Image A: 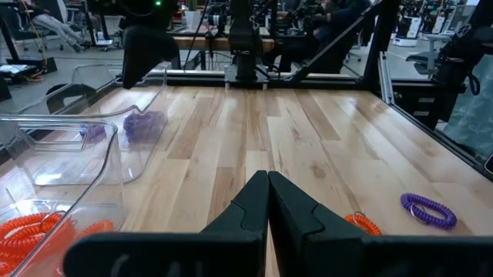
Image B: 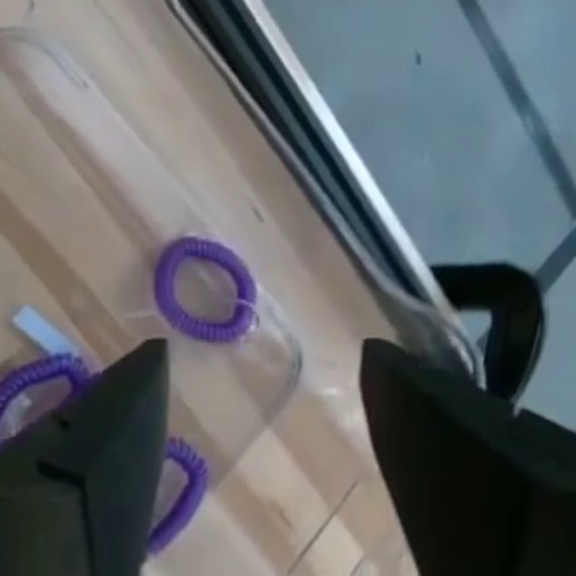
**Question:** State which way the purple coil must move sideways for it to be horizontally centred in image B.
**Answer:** right

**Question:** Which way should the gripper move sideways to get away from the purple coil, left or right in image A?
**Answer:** left

